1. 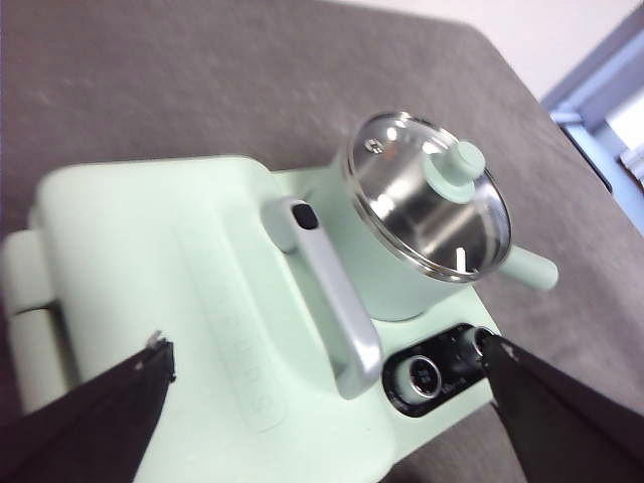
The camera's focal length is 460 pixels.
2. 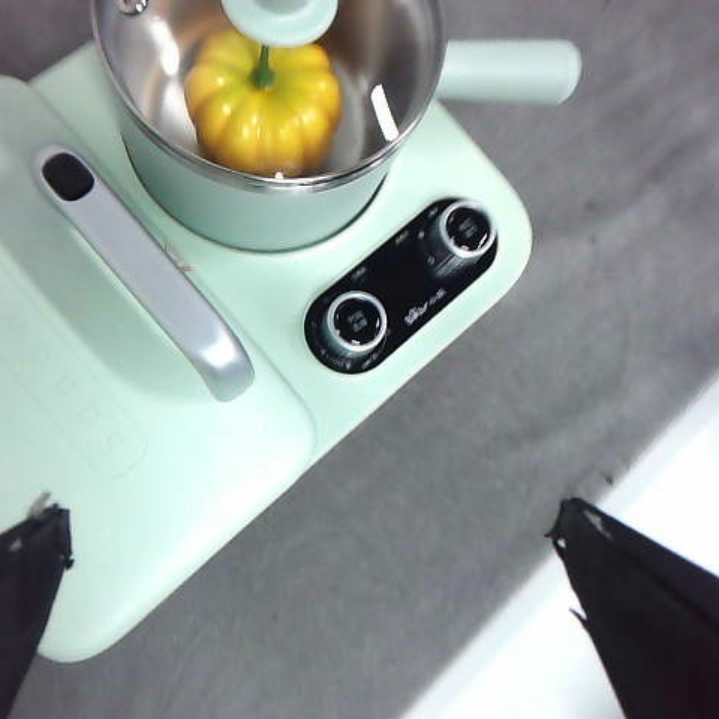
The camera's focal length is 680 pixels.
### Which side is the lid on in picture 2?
Left.

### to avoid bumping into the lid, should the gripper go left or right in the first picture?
Left.

